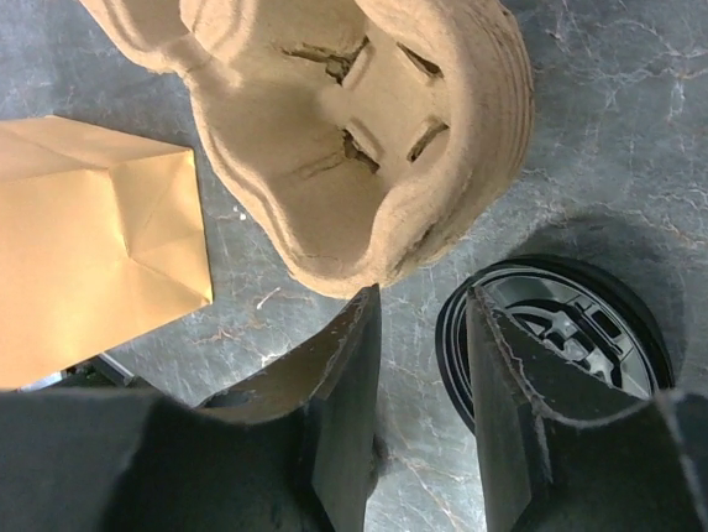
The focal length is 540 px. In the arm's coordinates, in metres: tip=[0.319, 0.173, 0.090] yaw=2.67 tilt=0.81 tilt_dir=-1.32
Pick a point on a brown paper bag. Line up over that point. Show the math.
Brown paper bag: at (58, 262)
Going straight down, the gripper lands at: (542, 227)
Error right in the picture ≈ -0.238 m
Error up in the picture ≈ -0.039 m
Picture right, in the arm's axes = (cos(yaw), sin(yaw)) = (cos(2.67), sin(2.67)) = (-0.891, 0.454)
Picture up, in the arm's axes = (-sin(yaw), cos(yaw)) = (-0.454, -0.891)
Move = error right * picture right + error up * picture up = -0.238 * (-0.891, 0.454) + (-0.039) * (-0.454, -0.891) = (0.230, -0.073) m
Goal = tip + move = (0.319, 0.173) + (0.230, -0.073) = (0.549, 0.100) m
Distance to move = sqrt(0.230^2 + (-0.073)^2) = 0.241 m
Lined up already (within 0.02 m)? 0.241 >= 0.02, so no
